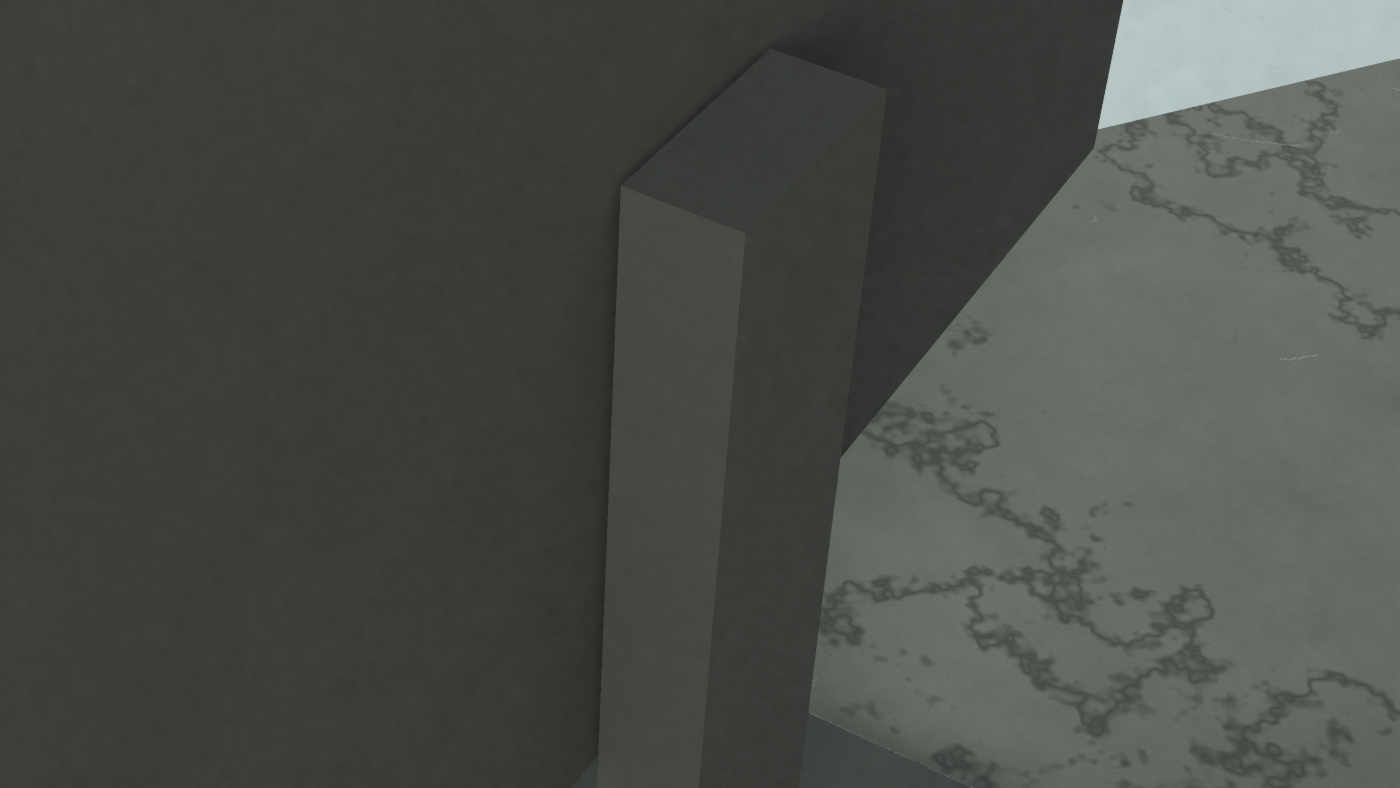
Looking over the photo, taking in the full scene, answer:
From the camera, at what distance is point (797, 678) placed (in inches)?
20.60

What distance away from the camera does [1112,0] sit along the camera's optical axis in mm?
654

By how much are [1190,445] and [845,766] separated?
0.20 metres

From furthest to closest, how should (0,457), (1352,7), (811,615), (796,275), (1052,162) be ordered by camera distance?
(1352,7) → (1052,162) → (811,615) → (796,275) → (0,457)

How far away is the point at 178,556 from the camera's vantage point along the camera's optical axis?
320mm

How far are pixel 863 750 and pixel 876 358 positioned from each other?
0.14 metres

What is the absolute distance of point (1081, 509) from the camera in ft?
2.49

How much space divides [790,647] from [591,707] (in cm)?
4.9

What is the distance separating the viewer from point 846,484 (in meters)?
0.76

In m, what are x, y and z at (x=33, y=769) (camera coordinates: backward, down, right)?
(-0.308, 0.050, -0.089)

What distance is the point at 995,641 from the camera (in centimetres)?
71.1

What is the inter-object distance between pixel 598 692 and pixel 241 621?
0.16 meters

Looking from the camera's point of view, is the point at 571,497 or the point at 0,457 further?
the point at 571,497

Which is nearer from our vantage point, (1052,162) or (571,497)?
(571,497)

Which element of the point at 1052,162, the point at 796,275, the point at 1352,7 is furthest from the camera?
the point at 1352,7

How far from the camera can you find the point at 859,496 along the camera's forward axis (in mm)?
758

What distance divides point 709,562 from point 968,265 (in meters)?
0.20

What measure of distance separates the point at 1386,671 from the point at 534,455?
38.9 cm

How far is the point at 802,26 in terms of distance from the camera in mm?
453

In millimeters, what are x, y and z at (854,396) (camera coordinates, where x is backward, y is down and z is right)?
(-574, 1, 39)

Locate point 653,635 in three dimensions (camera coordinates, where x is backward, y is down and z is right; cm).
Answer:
(-46.6, 4.9, -0.9)

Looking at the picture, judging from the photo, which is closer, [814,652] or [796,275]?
[796,275]

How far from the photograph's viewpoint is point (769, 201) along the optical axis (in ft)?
1.31
